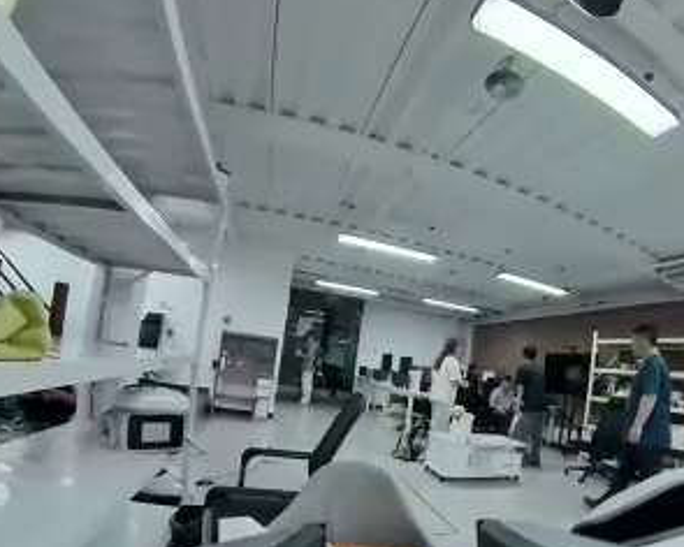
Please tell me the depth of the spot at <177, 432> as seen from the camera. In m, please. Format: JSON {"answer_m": 1.085}
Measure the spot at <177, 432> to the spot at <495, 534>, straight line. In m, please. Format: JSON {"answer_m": 1.277}
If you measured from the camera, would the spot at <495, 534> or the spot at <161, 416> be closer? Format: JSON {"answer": "spot at <495, 534>"}
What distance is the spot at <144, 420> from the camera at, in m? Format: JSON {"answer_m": 1.026}
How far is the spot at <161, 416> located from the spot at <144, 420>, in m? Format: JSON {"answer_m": 0.056}
